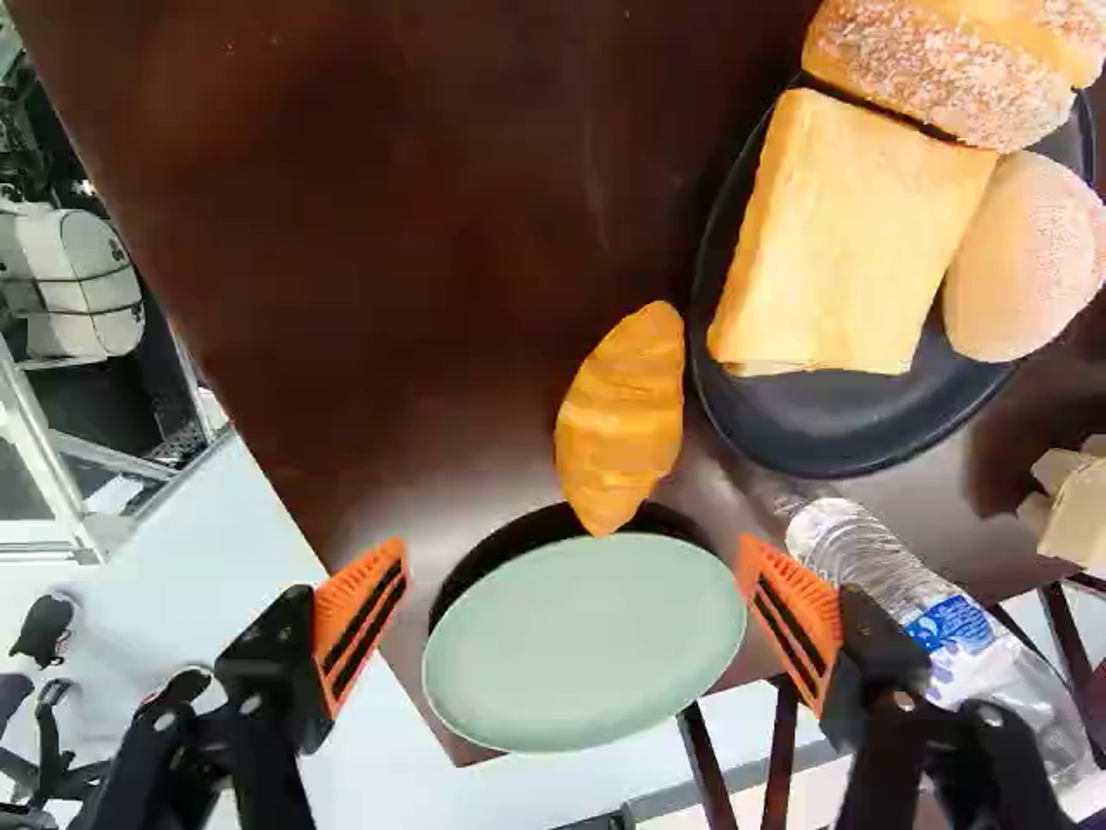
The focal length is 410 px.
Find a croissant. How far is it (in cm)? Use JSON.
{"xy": [619, 419], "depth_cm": 20.5}
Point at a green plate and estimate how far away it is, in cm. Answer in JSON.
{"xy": [590, 638], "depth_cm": 33.4}
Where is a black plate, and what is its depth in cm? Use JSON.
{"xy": [813, 424], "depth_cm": 27.1}
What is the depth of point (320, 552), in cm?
25.7
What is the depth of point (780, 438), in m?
0.268
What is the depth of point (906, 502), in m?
0.332
